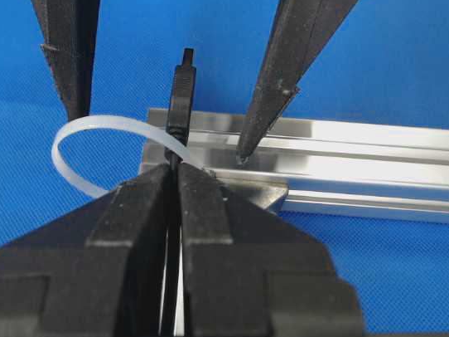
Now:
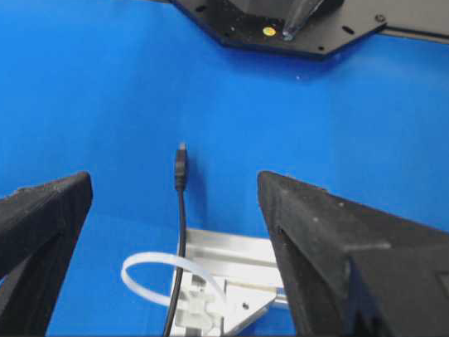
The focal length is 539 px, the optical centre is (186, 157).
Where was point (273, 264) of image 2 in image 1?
[281, 147]
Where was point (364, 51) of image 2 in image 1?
out of view
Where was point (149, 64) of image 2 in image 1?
out of view
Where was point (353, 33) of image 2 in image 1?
out of view
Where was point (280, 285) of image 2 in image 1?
[292, 174]
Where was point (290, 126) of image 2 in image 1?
out of view
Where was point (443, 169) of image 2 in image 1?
out of view
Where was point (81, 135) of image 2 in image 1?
[21, 16]
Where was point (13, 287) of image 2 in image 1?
on the gripper
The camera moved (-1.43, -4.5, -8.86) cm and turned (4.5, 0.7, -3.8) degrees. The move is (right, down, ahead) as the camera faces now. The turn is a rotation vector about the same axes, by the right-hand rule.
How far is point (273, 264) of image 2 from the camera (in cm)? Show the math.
Match in image 1: (281, 147)
Lens distortion: small
Without the rotation = (281, 147) rotated by (-4.5, -0.7, 3.8) degrees = (273, 195)
Shift in y = 195 - 264 = -69 px
Pixels from centre = 195 - 157 = 38 px
Depth = (focal length · move down - pixels from centre · move ahead) / shift = (539 · (-4.5) - 38 · (-8.86)) / (-69) = (-2425.5 - (-336.68)) / (-69) = -2088.82 / (-69) = 30.3 cm
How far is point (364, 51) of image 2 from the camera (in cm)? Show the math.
Match in image 1: out of view, so can't triangulate
Estimated depth ≈ 47.9 cm
